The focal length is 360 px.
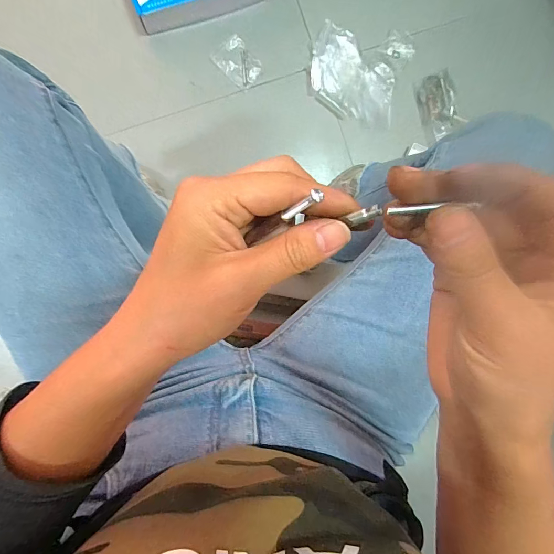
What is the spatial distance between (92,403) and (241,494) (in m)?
0.092

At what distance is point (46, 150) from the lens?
11.96 inches

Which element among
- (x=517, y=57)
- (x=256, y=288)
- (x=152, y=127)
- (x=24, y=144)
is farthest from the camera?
(x=517, y=57)

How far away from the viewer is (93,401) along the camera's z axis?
160mm

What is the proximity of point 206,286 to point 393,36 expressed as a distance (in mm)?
796

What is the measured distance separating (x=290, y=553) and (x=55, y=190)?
12.29 inches

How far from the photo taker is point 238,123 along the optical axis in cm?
71.2

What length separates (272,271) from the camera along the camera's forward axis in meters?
0.148

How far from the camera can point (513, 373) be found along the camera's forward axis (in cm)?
13.2

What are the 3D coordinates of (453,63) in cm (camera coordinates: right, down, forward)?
(52.5, -63.6, 107.3)

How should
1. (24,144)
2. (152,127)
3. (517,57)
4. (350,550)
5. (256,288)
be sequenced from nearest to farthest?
(256,288), (350,550), (24,144), (152,127), (517,57)

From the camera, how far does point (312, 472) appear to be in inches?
8.88

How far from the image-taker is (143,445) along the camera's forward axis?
0.911 ft

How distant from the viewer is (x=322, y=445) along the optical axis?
0.292 meters

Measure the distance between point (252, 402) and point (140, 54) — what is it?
68.7 centimetres

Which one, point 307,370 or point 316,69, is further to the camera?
point 316,69

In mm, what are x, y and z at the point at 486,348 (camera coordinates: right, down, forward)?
(78, 27, 135)

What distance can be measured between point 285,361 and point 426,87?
660 millimetres

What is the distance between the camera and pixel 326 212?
15.4 centimetres

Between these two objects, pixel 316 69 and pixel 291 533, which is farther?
pixel 316 69

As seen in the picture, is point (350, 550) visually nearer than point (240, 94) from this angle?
Yes

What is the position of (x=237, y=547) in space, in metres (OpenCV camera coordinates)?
(-0.019, 0.128, 0.171)

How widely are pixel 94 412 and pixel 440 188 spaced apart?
17.3 centimetres
